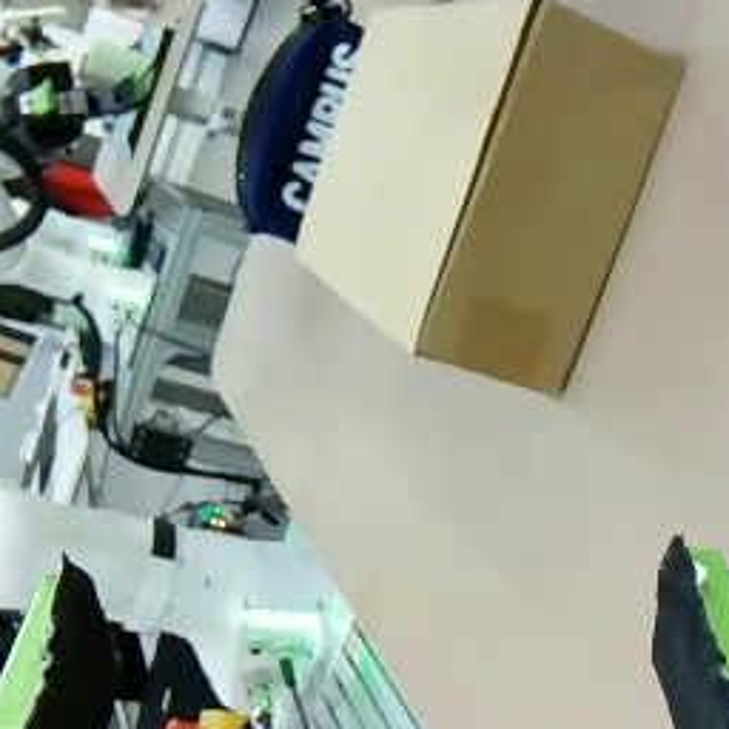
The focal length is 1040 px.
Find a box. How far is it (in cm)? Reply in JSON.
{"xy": [505, 121], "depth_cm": 48.5}
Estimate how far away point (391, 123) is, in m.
0.606
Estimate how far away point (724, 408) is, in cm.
41.1
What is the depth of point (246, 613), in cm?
98.7
